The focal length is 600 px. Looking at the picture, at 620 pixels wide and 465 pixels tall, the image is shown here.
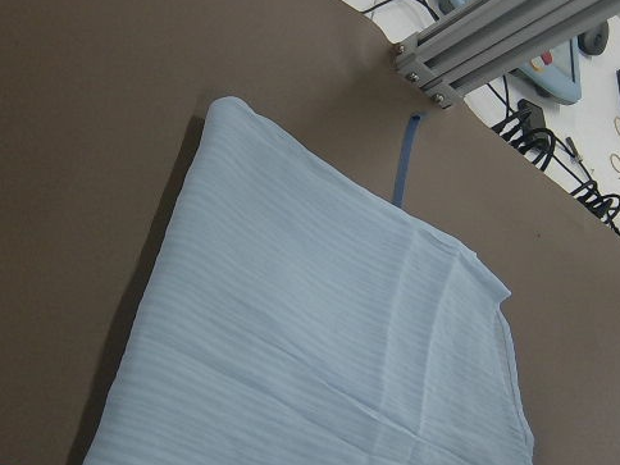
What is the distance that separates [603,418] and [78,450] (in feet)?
1.58

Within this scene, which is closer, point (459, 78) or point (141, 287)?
point (141, 287)

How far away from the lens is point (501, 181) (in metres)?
0.57

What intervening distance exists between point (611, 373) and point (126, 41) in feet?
1.76

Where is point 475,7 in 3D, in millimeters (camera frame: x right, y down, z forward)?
(127, -172, 455)

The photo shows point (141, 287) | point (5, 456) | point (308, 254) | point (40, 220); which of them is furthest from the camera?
point (308, 254)

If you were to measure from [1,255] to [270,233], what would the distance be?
0.520ft

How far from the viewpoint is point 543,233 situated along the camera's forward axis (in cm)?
59.1

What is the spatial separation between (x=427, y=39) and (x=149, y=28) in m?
0.23

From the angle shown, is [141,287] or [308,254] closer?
[141,287]

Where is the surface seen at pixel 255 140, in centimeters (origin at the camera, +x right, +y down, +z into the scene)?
(-3.6, -6.1, 38.8)

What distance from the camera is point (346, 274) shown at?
0.41m

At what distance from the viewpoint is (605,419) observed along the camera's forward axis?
56.5 cm

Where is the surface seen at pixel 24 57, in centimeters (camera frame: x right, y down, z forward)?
(-15.1, -9.3, 30.8)

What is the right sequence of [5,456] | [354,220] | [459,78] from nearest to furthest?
[5,456], [354,220], [459,78]

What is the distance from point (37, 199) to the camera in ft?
0.96

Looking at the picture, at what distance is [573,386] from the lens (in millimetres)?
548

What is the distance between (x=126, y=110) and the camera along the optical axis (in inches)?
13.30

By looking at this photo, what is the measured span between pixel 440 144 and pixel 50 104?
32.8 cm

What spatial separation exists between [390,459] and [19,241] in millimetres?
260

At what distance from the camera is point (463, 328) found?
472 mm

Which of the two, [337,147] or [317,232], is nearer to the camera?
[317,232]

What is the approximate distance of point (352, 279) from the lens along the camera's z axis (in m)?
0.41
